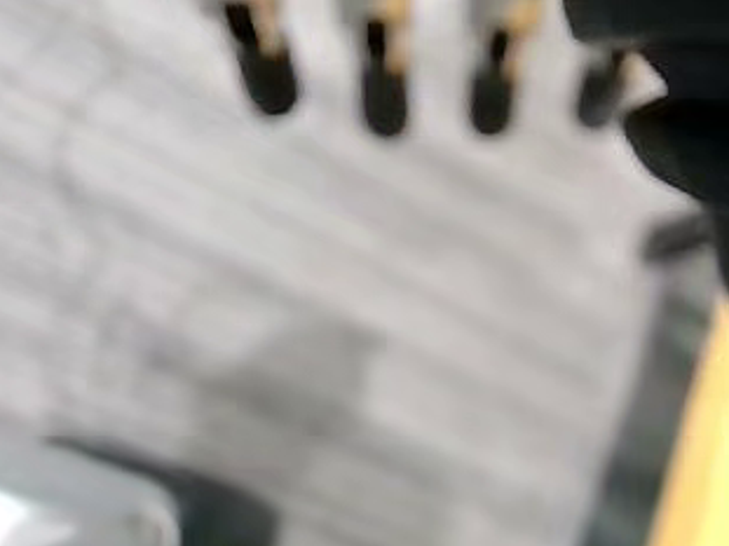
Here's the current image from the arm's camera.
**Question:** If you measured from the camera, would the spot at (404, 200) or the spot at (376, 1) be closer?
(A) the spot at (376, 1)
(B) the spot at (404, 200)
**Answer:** (A) the spot at (376, 1)

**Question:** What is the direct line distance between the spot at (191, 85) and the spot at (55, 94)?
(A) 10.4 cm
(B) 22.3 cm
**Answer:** (A) 10.4 cm

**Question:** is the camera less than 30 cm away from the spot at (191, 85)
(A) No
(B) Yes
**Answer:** (A) No

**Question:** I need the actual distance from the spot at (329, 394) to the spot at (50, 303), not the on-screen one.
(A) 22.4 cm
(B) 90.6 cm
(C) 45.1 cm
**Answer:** (A) 22.4 cm

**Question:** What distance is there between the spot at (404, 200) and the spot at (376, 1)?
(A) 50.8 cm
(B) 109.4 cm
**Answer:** (A) 50.8 cm

